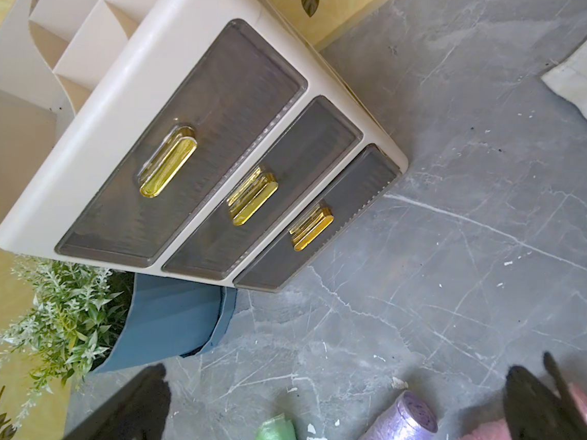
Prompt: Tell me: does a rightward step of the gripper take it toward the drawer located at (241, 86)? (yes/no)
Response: No

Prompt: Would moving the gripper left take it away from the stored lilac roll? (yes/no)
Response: Yes

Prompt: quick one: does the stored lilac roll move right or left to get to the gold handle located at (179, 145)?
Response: left

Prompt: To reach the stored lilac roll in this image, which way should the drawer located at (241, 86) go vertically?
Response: down

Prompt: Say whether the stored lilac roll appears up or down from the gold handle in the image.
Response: down

